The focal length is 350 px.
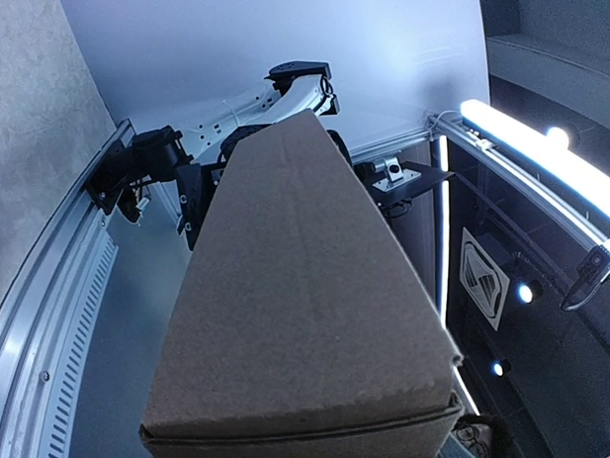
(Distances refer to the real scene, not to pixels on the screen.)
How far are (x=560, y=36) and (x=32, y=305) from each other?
3.387 meters

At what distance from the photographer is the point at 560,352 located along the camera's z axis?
2448 mm

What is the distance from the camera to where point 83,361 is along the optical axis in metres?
0.329

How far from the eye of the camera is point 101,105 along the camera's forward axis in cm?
58.3

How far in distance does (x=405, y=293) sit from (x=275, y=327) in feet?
0.087

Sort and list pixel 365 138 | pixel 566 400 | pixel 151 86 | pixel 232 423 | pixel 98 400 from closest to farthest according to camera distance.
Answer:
pixel 232 423 < pixel 98 400 < pixel 151 86 < pixel 365 138 < pixel 566 400

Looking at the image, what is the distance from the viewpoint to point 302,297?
72 mm

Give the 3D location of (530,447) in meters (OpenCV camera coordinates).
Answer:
(2.389, 2.301, 2.638)

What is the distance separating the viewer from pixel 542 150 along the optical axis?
0.522 metres

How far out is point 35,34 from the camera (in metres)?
0.373

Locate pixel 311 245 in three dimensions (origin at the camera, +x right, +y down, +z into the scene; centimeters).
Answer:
(0.2, 0.4, 8.8)

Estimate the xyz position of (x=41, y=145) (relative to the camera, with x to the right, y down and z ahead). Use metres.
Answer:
(-0.355, -0.113, 0.368)

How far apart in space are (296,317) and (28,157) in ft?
1.485

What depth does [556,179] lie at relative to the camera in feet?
1.581

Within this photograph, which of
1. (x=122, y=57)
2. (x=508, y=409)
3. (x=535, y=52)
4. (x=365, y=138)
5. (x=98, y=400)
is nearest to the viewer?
(x=98, y=400)

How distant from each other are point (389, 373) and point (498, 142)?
0.740 meters

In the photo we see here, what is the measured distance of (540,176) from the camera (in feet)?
1.759

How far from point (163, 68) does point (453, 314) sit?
440.8cm

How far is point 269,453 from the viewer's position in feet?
0.164

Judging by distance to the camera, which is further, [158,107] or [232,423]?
[158,107]

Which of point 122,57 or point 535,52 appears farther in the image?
point 535,52

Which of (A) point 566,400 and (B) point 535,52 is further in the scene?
(A) point 566,400

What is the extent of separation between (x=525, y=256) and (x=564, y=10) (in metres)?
2.249
